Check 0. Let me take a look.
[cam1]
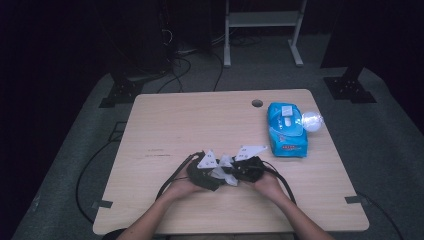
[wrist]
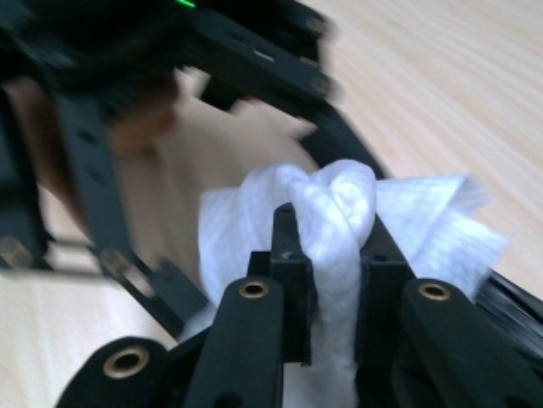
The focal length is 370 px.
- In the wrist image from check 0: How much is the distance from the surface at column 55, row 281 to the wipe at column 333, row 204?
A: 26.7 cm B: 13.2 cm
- B: 13.2 cm
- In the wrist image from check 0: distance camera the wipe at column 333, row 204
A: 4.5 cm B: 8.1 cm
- B: 8.1 cm
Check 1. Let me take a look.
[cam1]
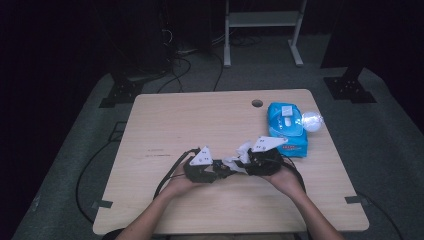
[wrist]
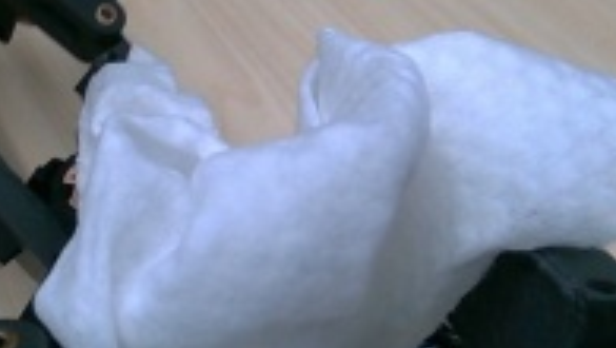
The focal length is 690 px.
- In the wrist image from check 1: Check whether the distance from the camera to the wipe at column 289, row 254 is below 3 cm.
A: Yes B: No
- B: No
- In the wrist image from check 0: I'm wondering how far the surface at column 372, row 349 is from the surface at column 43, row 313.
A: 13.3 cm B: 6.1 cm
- A: 13.3 cm
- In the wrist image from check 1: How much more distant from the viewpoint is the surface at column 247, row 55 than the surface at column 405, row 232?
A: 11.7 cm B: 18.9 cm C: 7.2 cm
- B: 18.9 cm
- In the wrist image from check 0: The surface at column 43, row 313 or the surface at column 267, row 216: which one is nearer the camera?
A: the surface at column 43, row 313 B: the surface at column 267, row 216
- B: the surface at column 267, row 216
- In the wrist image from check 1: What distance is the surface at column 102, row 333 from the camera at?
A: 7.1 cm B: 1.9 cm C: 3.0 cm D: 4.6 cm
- A: 7.1 cm
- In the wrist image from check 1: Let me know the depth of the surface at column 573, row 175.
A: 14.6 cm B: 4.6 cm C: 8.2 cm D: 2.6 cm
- C: 8.2 cm
